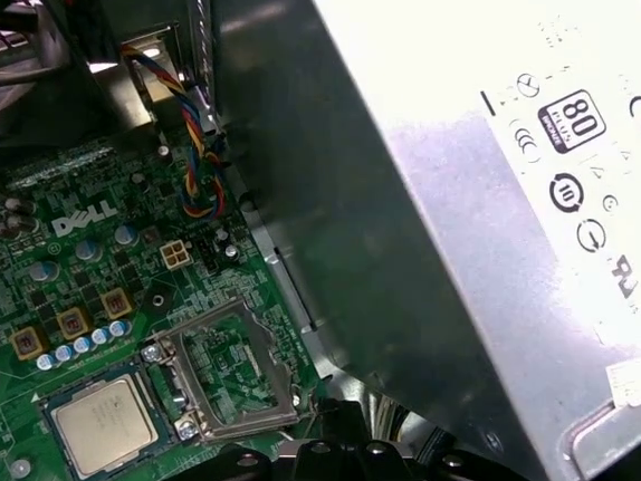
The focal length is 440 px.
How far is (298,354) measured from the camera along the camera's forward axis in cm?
20.1

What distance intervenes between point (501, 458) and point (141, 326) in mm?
155

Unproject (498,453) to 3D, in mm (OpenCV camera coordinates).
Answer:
(32, 39, 80)

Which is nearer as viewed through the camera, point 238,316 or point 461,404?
point 461,404

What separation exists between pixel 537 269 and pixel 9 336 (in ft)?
0.644

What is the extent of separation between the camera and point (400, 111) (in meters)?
0.070

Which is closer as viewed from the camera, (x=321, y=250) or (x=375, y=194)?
(x=375, y=194)

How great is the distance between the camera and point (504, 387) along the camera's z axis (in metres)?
0.068

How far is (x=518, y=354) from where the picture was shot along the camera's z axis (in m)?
0.068

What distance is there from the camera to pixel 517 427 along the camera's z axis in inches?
2.72

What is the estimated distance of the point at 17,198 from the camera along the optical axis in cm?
18.5

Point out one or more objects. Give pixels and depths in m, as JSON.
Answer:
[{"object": "cpu", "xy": [102, 424], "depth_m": 0.175}, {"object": "silver power supply", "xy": [459, 191], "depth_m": 0.070}]

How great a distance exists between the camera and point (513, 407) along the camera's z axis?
0.068 m

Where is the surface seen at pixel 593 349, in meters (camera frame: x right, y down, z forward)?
(0.044, 0.018, 0.071)

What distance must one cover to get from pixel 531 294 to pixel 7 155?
0.157m

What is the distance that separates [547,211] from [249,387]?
157 mm

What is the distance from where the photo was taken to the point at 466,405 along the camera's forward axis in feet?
0.275

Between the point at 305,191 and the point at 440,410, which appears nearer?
the point at 440,410
